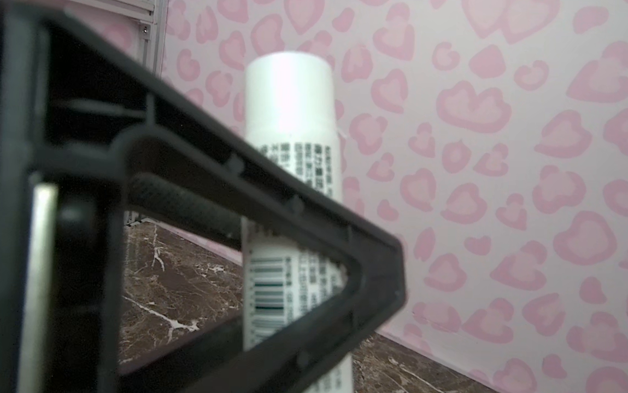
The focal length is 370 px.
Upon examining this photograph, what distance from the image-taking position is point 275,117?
3.32 inches

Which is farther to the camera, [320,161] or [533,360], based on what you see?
[533,360]

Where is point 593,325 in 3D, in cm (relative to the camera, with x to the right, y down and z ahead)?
(39.8, 17.2, 54.8)

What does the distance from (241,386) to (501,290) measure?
615 mm

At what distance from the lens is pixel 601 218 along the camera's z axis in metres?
0.523

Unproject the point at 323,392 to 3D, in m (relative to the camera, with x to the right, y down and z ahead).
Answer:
(0.002, 0.037, 0.075)

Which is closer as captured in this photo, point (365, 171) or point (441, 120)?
point (441, 120)

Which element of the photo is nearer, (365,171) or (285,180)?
(285,180)

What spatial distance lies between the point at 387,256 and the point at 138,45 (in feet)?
2.522

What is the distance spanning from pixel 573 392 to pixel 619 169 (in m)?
0.313

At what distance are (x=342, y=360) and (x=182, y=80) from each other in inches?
29.51

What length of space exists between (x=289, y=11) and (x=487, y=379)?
0.653m

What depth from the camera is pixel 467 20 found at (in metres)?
0.539

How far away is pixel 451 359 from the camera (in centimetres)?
62.3

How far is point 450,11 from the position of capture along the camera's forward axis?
0.545 meters

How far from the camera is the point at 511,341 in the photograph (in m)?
0.591

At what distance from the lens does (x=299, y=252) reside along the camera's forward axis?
0.078 metres

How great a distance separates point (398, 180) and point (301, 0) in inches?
12.86

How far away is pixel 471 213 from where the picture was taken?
58.0 centimetres

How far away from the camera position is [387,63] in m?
0.587

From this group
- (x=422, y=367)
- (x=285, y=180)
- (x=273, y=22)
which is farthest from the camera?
(x=273, y=22)

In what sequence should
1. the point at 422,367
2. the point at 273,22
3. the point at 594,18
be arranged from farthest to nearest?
the point at 273,22
the point at 422,367
the point at 594,18

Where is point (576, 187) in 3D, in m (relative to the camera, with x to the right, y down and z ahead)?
(0.362, -0.012, 0.528)
